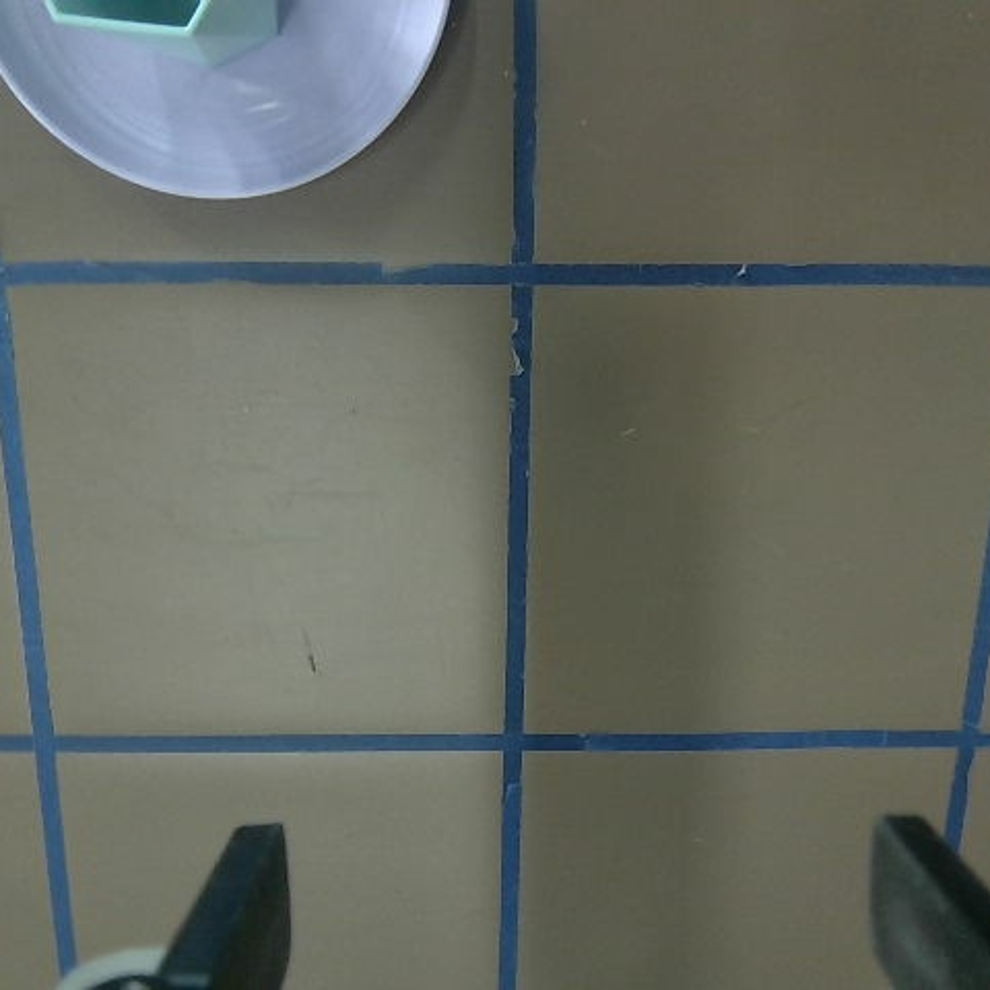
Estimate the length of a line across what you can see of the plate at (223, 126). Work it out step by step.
Real size ≈ 15.9 cm
Edge pixels: (19, 99), (407, 99)
Size in pixels = 407 - 19 = 388 px
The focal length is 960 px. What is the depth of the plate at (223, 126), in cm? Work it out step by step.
Depth = focal length * real size / size in pixels = 960 * 15.9 / 388 = 39.3 cm
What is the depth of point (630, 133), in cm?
42.7
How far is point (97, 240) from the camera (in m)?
0.43
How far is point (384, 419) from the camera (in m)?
0.46
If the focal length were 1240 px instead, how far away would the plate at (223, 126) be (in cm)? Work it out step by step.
Depth = focal length * real size / size in pixels = 1240 * 15.9 / 388 = 50.8 cm
